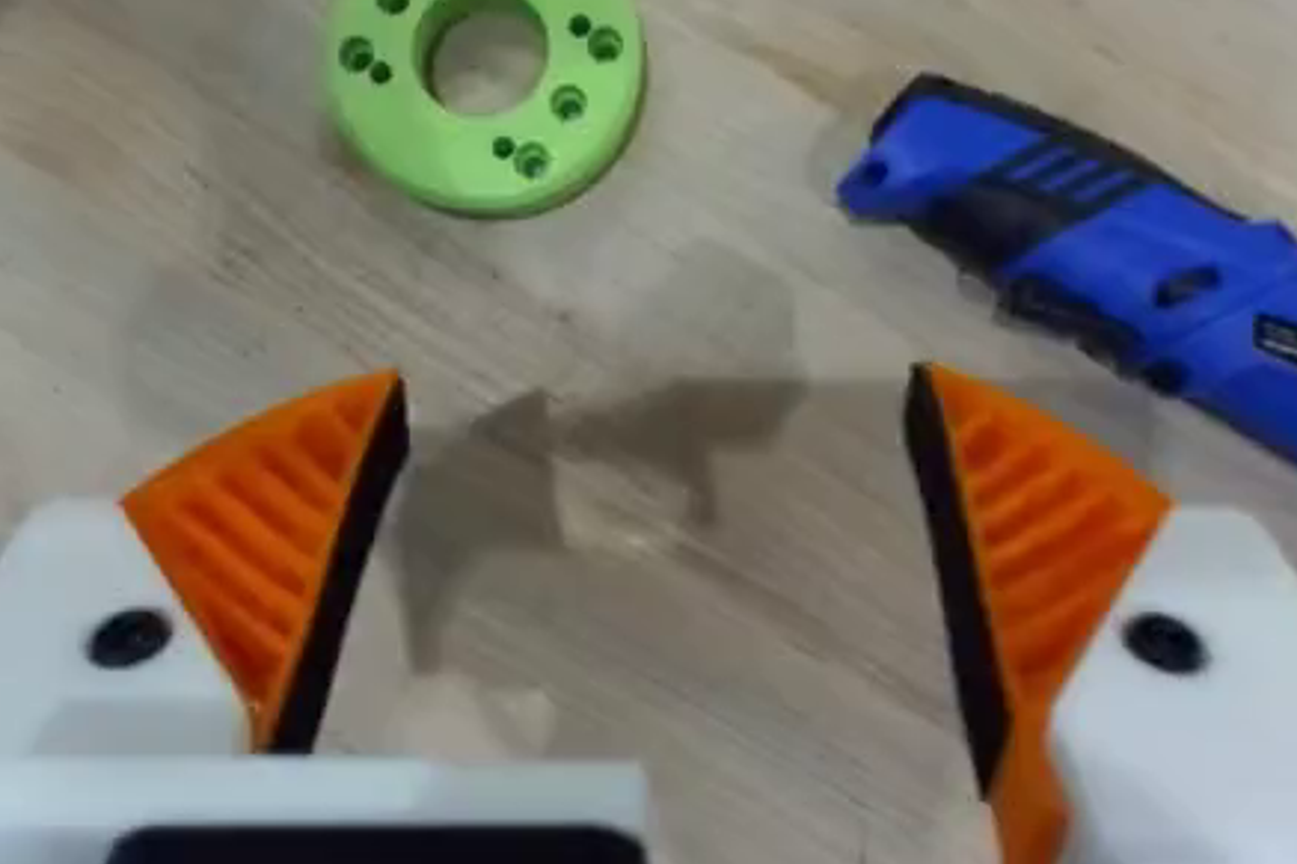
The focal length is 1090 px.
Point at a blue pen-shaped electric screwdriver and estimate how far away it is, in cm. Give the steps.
Pixel: (1188, 292)
Edge pixels: (1178, 394), (1266, 222)
Apparent size = √((1266 − 1178)² + (394 − 222)²) = 193 px
Actual size ≈ 4.6 cm
Distance from the camera = focal length × actual size ÷ apparent size = 1090 × 4.6 ÷ 193 = 26.0 cm
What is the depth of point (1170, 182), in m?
0.26
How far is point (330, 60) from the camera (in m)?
0.30
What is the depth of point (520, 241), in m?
0.32
